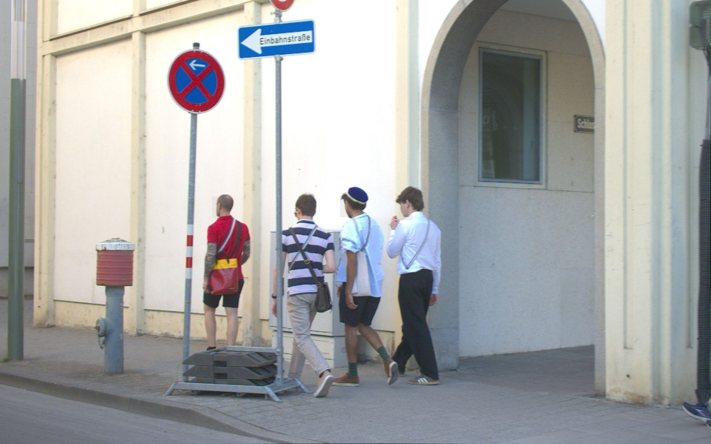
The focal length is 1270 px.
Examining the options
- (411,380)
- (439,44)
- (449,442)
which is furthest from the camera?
(439,44)

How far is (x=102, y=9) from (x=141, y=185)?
2914 mm

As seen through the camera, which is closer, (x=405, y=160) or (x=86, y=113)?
(x=405, y=160)

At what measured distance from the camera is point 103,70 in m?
18.4

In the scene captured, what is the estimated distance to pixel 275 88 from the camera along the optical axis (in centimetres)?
1493

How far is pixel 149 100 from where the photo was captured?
1707 cm

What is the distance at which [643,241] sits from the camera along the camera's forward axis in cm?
1036

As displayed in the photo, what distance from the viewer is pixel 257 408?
10614 millimetres

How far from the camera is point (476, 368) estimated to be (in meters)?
12.8

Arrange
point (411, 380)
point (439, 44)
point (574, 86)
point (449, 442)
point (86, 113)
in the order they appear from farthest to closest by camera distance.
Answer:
point (86, 113) → point (574, 86) → point (439, 44) → point (411, 380) → point (449, 442)

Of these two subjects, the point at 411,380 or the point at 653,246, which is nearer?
the point at 653,246

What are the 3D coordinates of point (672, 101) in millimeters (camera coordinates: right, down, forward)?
(2582, -929, 10255)

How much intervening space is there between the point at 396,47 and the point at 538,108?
231 cm

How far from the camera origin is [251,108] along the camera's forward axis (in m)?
15.2

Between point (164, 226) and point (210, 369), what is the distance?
13.3ft

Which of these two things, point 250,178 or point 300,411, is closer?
point 300,411

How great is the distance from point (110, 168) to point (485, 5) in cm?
779

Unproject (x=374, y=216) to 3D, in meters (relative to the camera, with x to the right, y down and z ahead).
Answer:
(0.20, -0.01, 11.55)

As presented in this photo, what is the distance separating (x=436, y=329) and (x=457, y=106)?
2367mm

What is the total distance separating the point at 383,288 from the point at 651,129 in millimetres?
2759

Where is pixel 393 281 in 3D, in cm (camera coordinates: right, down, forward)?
(37, 57, 1151)

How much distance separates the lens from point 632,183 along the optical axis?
10495mm

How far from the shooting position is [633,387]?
1045cm
